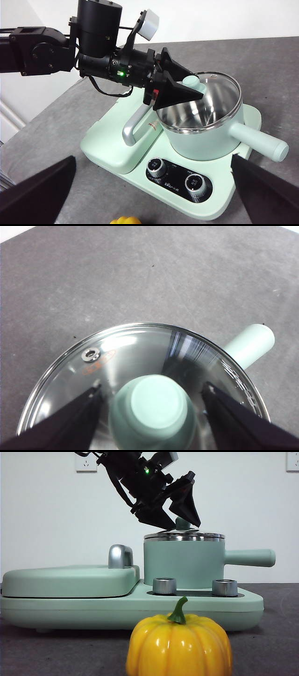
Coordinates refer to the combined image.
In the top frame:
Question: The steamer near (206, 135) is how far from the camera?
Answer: 33.9 cm.

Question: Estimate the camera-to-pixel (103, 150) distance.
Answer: 45.7 cm.

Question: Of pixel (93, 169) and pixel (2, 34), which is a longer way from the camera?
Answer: Pixel (93, 169).

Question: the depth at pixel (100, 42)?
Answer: 29.7 cm.

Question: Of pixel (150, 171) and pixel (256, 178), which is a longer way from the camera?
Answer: Pixel (150, 171).

